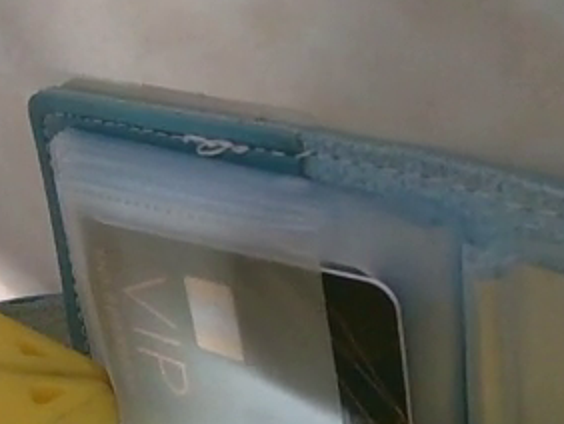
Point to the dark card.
(379, 345)
